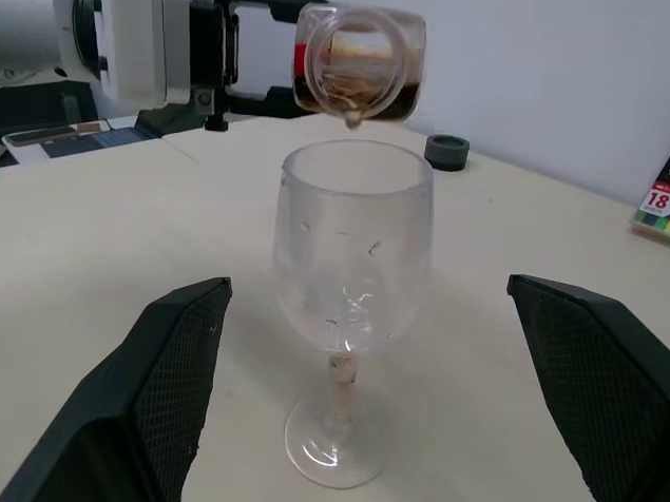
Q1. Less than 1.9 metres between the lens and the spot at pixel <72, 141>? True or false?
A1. true

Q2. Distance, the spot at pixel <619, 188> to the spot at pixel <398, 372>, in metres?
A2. 0.485

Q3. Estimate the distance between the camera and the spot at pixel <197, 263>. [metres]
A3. 0.401

